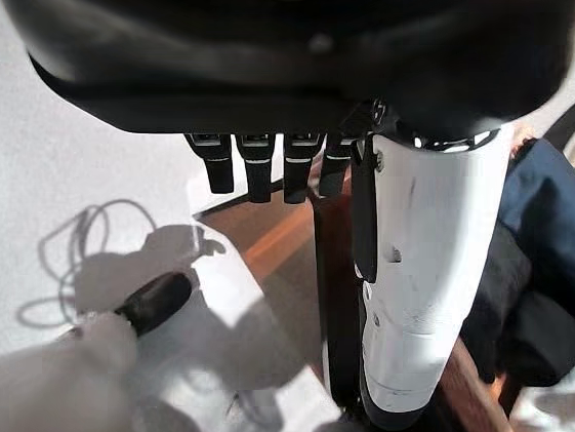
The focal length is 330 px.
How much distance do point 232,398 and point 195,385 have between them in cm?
7.2

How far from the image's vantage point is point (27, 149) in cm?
52.3

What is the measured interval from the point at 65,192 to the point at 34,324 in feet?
0.683

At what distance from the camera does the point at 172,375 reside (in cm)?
55.6

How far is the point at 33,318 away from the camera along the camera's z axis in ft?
1.627

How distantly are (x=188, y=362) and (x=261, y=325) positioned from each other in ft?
0.471

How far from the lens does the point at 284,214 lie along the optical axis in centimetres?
67.4

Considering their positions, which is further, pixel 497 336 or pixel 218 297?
pixel 218 297

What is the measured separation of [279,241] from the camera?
66.3 centimetres

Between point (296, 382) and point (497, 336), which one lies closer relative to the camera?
point (497, 336)

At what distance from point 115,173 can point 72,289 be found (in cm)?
20.0

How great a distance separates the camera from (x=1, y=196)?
1.647 ft

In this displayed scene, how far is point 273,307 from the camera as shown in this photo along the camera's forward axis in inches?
25.21

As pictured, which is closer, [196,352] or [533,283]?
[533,283]

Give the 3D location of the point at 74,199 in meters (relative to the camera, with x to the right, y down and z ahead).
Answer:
(-0.348, -0.027, 0.538)

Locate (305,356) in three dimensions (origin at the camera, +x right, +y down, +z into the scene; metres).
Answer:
(0.036, 0.276, 0.651)

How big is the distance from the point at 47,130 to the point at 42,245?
0.187 metres

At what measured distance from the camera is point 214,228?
61.8cm

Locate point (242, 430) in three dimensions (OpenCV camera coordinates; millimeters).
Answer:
(-81, 383, 587)

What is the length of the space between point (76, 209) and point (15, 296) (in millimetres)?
153

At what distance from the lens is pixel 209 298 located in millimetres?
597
